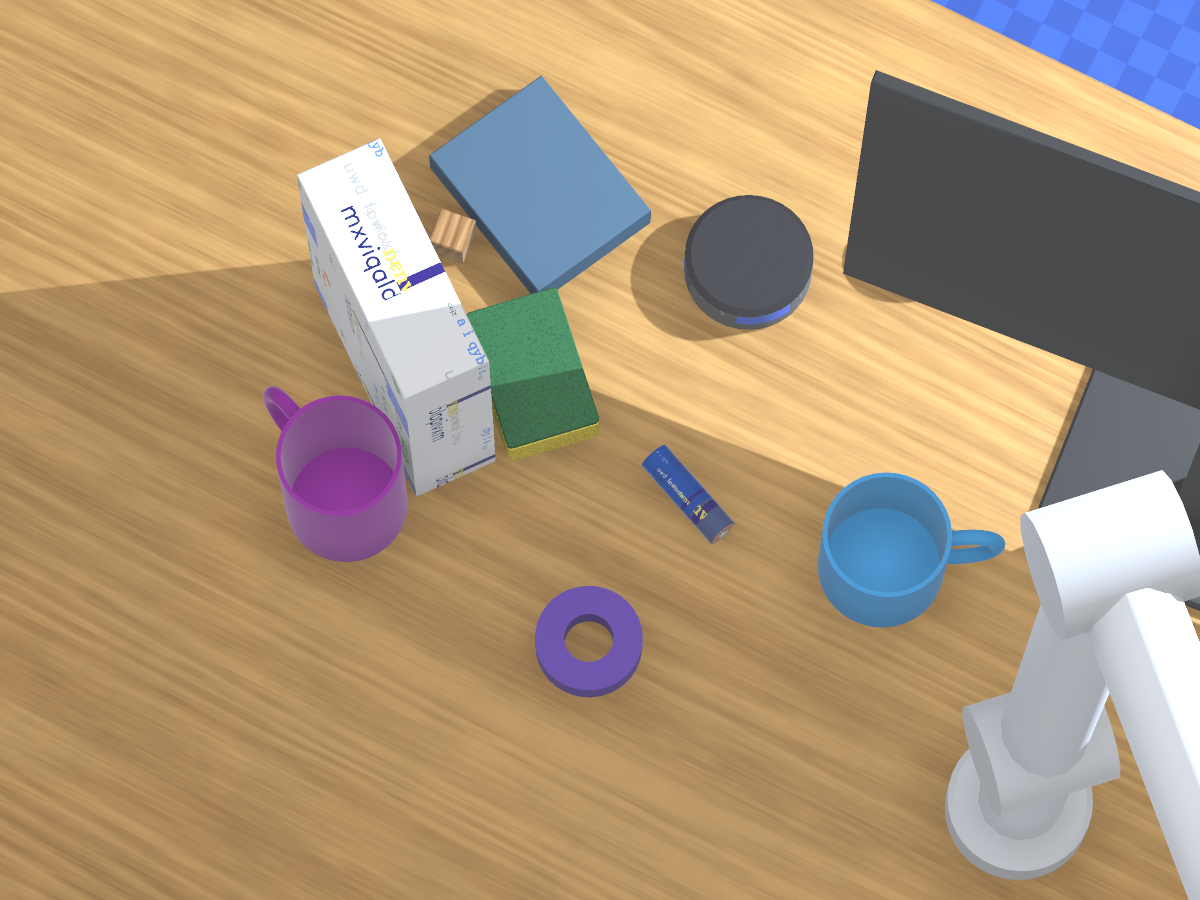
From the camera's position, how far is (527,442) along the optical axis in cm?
329.5

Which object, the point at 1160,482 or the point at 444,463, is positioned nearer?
the point at 1160,482

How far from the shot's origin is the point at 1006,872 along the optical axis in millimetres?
3225

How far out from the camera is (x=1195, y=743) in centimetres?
263.2

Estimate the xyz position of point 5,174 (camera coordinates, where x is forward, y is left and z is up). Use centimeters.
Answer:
(338.5, 39.8, 18.4)

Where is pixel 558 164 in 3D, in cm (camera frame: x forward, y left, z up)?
(335.9, 2.8, 19.0)

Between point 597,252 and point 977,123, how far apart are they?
1.706 ft

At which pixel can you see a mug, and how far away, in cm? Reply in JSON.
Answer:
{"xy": [339, 474], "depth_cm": 332.0}

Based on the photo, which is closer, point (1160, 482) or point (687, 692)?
point (1160, 482)

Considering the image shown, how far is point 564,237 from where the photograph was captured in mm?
3344

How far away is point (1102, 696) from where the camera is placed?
9.449ft

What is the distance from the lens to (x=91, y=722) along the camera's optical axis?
128.98 inches

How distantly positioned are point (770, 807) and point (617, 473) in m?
0.24

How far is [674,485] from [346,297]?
266 millimetres

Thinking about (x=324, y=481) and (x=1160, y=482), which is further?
(x=324, y=481)

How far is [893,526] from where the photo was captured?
3.31 meters

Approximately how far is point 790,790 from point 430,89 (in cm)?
53.7

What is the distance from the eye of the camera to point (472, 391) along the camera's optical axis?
316.2cm
